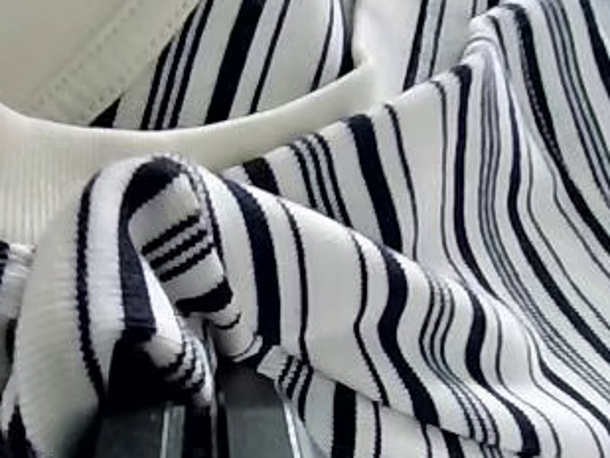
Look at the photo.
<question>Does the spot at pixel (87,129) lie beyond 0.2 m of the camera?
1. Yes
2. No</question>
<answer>2</answer>
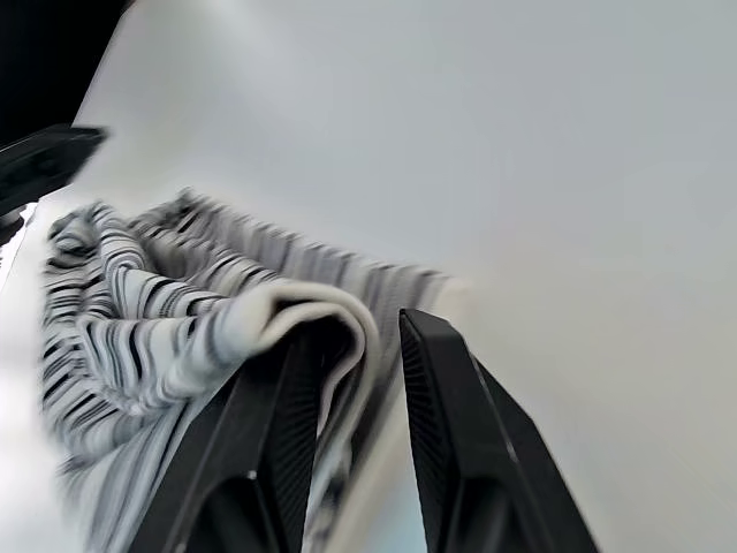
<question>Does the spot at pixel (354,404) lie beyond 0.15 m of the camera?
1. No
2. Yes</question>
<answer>1</answer>
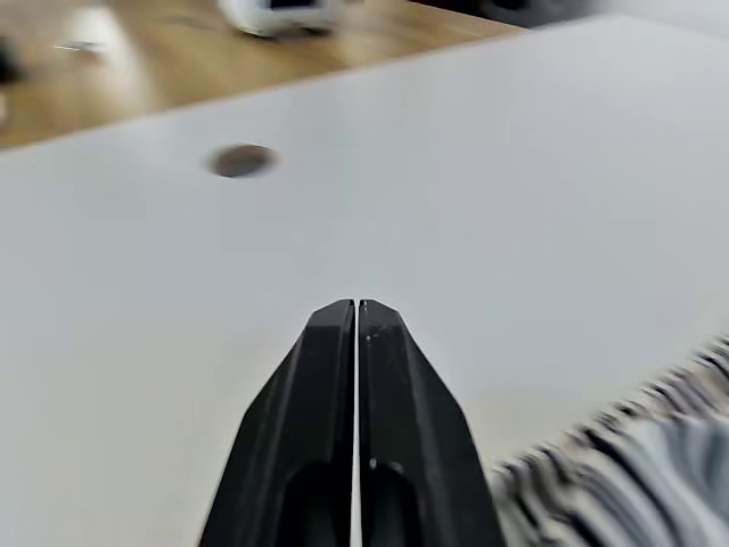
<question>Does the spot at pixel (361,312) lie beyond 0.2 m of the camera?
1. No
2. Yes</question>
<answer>1</answer>
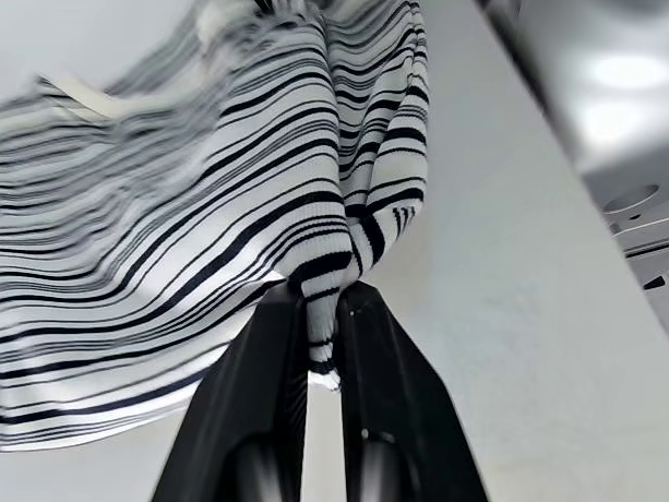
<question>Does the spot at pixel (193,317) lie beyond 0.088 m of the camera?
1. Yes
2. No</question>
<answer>1</answer>
